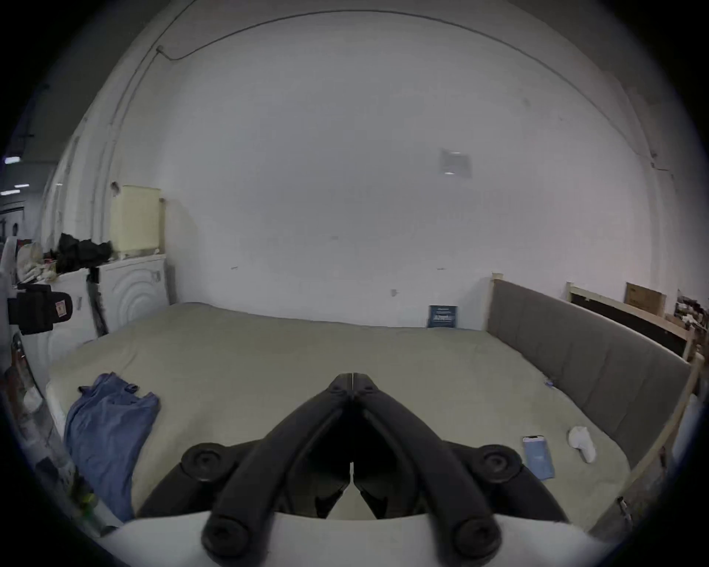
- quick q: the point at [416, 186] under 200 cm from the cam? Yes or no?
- yes
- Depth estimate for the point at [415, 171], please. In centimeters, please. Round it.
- Looks like 103 cm.
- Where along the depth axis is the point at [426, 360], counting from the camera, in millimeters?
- Maybe 771 mm.
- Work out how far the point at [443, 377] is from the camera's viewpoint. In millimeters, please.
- 647 mm, roughly.
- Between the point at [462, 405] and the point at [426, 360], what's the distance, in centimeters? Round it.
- roughly 28 cm
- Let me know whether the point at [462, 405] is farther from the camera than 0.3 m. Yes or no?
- yes
